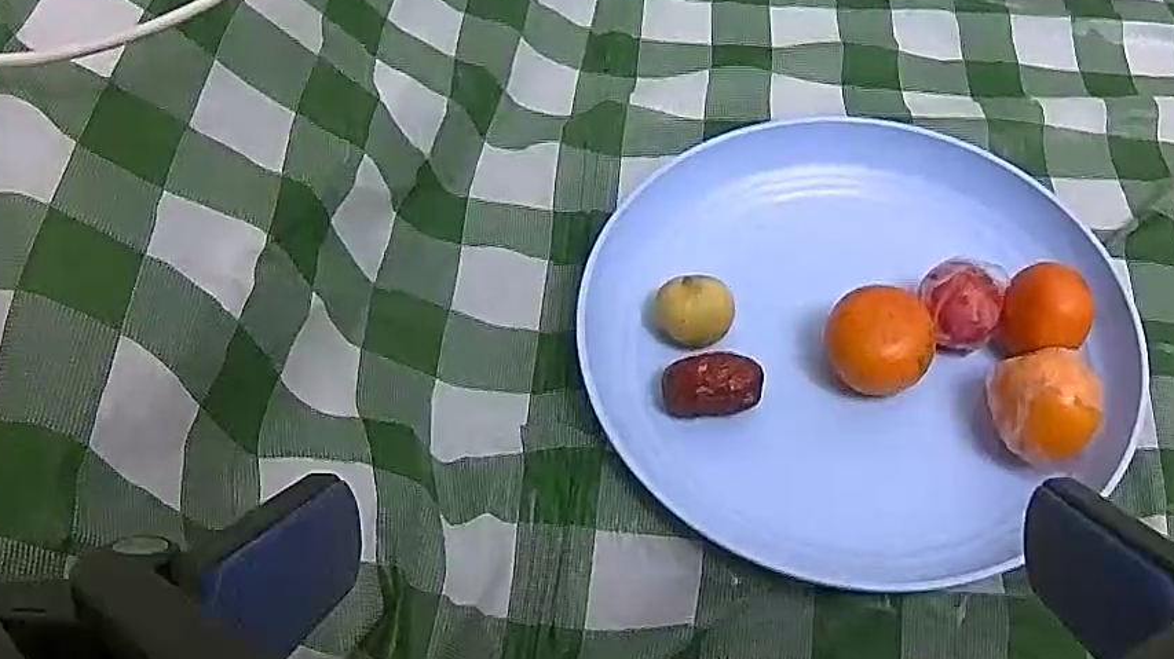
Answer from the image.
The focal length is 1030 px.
Would the left arm have the shorter reach to the orange at (878, 340), if arms stood at the photo's left and right edges? -> No
If the picture were rotated 90 degrees to the right, would the yellow-green fruit at (695, 308) sit above or below the red fruit at (962, 290)? -> Above
Two claims: the orange at (878, 340) is to the left of the yellow-green fruit at (695, 308), or the orange at (878, 340) is to the right of the yellow-green fruit at (695, 308), from the camera's view. Which direction appears in the true claim: right or left? -> Right
The red fruit at (962, 290) would end up on which side, left or right, if the picture were turned through 180°? -> Left
